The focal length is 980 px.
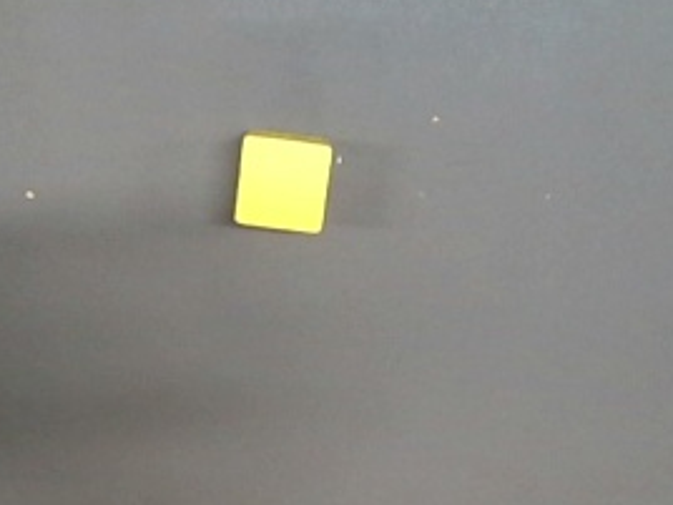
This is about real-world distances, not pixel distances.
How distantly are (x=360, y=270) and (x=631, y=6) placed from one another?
0.696ft

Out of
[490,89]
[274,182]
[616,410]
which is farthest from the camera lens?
[616,410]

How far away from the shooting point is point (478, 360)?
61.8 cm

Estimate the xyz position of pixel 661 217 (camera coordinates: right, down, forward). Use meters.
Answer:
(0.193, -0.019, 0.605)

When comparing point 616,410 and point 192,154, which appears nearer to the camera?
point 192,154

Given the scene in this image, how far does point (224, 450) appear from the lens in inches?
24.55

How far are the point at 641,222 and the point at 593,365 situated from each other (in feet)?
0.30

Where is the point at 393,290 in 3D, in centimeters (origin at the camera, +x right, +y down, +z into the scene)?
(3.4, 2.4, 60.8)

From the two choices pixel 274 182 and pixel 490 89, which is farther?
pixel 490 89

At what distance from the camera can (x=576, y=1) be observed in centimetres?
58.0

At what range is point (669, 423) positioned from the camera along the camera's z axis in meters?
0.63

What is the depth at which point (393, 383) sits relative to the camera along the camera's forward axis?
61.9 cm

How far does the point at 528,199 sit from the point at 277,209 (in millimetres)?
155

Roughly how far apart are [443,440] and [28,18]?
36.2 cm

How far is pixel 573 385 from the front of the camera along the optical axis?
62.3 centimetres

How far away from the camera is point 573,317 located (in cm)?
61.5

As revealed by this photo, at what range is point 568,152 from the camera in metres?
0.60

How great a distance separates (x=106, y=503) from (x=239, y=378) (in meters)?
0.13

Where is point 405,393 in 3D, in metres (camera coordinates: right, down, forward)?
(0.043, 0.090, 0.620)

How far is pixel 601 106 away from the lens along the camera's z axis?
592 millimetres

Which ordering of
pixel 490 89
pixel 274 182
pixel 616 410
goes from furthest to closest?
pixel 616 410 > pixel 490 89 > pixel 274 182

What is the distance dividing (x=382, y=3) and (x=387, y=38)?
0.02 m
